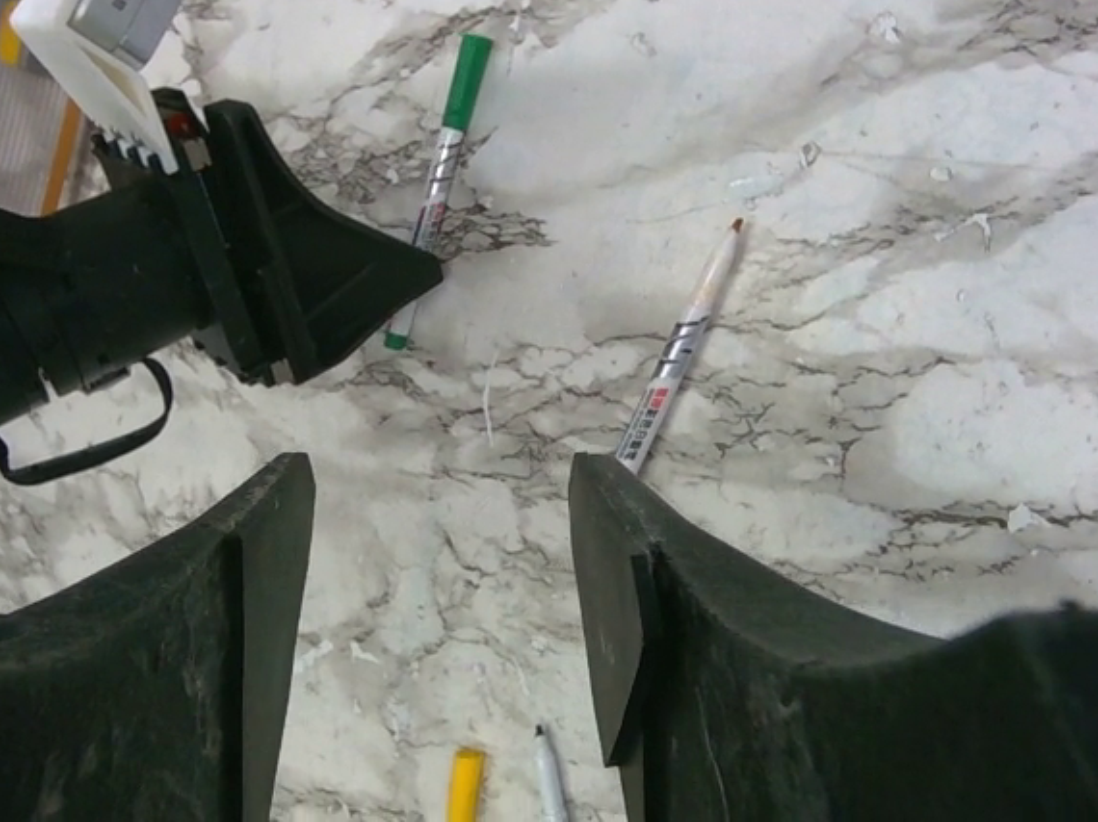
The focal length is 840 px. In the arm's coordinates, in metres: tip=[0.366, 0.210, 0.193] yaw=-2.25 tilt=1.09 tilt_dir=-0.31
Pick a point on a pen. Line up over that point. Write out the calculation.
Pen: pixel (694, 322)
Spot straight below the gripper: (743, 453)
Offset right in the picture ≈ -0.014 m
Offset up in the picture ≈ 0.048 m
Picture right, in the arm's axes = (cos(yaw), sin(yaw)) = (cos(-2.25), sin(-2.25)) = (-0.628, -0.778)
Picture up, in the arm's axes = (-sin(yaw), cos(yaw)) = (0.778, -0.628)
Move = offset right · picture right + offset up · picture up = -0.014 · (-0.628, -0.778) + 0.048 · (0.778, -0.628) = (0.046, -0.019) m
New position = tip + move = (0.366, 0.210) + (0.046, -0.019) = (0.412, 0.191) m
Distance to move = √(0.046² + (-0.019)²) = 0.050 m
Lined up already (within 0.02 m)? 0.050 ≥ 0.02, so no
